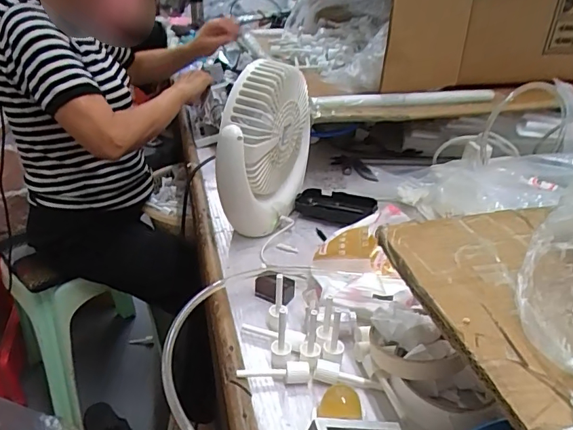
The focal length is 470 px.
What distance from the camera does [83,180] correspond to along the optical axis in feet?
2.956

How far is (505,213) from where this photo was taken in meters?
0.434

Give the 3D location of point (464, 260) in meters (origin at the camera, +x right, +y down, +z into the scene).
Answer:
(0.135, 0.034, 0.370)

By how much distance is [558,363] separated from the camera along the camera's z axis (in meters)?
0.268

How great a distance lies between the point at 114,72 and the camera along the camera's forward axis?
0.908 meters

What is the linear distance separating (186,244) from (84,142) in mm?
335

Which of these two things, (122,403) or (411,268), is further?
(122,403)

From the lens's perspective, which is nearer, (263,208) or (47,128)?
(263,208)

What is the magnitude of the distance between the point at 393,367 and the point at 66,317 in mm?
831

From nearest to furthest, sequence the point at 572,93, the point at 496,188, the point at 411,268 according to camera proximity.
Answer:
the point at 411,268 < the point at 496,188 < the point at 572,93

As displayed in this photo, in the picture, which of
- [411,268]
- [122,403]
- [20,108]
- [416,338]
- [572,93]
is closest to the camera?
[411,268]

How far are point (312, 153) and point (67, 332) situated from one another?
2.174ft

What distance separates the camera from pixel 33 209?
0.913 meters

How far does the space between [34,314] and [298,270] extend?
0.763m

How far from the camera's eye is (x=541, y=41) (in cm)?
82.7

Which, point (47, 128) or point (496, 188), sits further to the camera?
point (47, 128)

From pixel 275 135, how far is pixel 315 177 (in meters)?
0.229

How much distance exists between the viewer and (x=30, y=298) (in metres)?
0.989

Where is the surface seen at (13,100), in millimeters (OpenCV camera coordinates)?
(-478, -201, 787)

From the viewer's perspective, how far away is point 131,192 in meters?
0.987

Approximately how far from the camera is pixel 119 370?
1.332 metres

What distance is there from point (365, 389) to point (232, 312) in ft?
0.517

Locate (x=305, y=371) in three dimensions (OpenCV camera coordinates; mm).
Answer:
(17, 140, 423)
